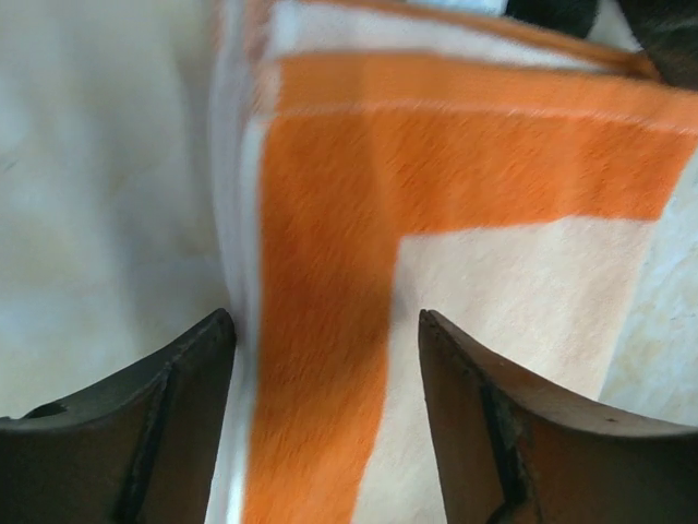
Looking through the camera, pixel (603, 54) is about 16 centimetres away.
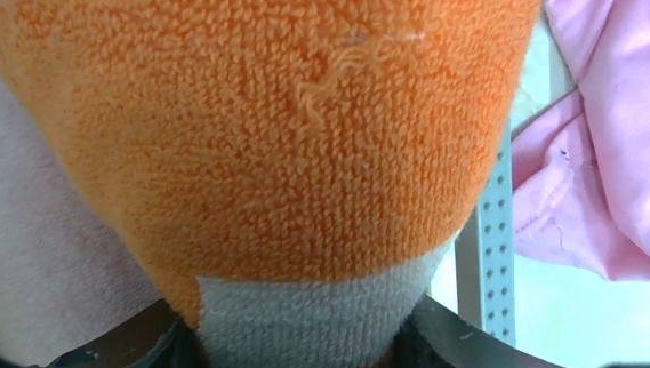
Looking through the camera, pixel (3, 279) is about 12 centimetres away.
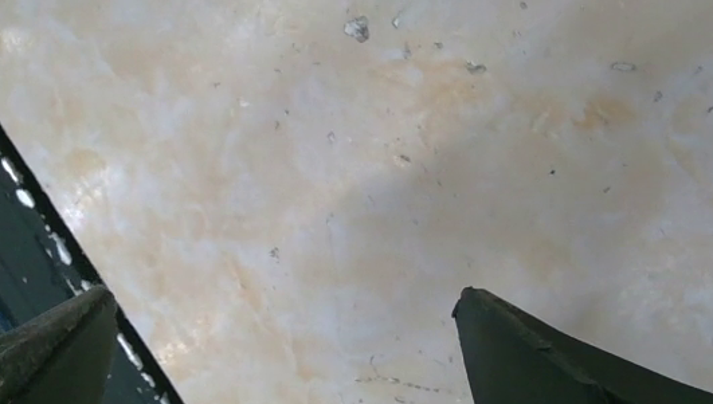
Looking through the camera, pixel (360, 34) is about 20 centimetres away.
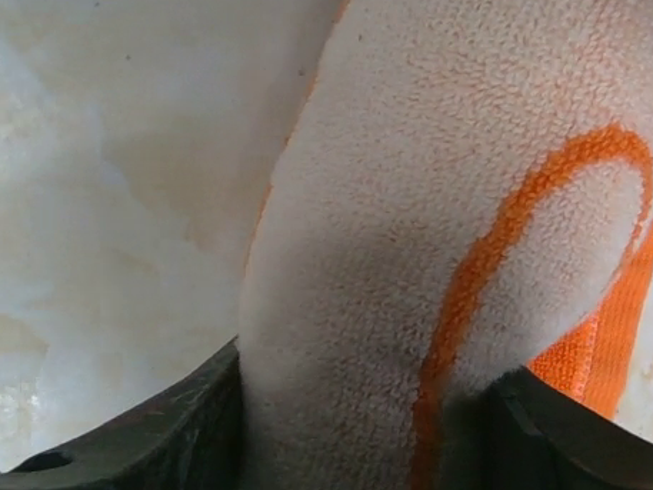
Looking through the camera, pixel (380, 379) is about 10 centimetres away.
